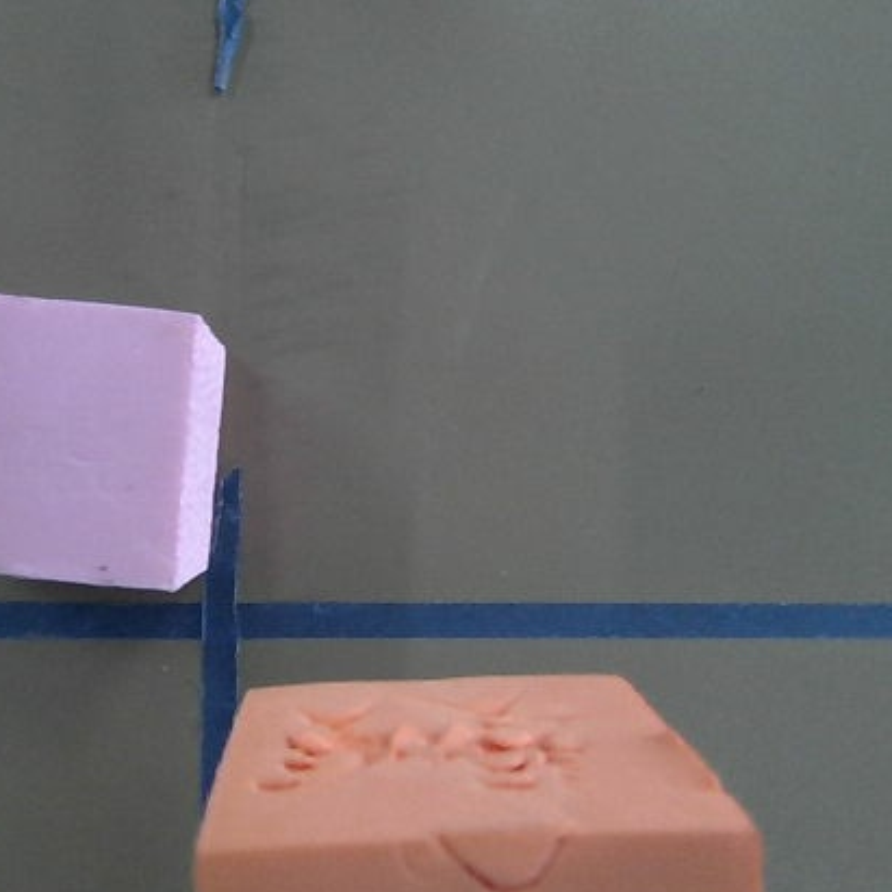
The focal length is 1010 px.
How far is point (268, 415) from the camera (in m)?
0.280
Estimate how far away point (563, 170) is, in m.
0.290
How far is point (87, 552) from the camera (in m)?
0.217
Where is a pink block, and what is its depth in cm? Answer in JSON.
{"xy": [53, 439], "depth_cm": 21.8}
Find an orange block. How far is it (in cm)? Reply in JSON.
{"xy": [474, 806], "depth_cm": 12.2}
